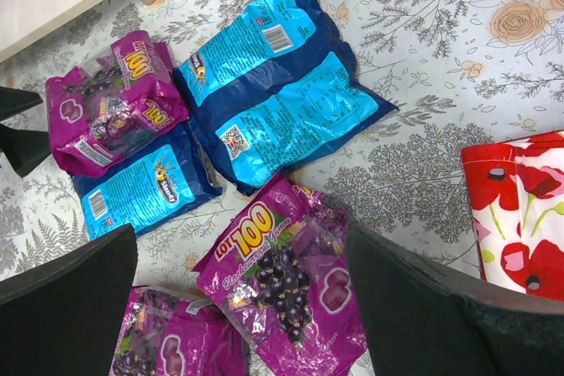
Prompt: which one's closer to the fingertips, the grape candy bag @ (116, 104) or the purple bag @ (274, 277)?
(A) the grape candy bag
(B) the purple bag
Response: (B)

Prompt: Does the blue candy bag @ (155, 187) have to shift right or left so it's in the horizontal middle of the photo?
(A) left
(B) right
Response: (B)

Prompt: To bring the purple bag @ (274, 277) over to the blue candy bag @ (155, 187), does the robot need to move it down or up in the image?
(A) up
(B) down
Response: (A)

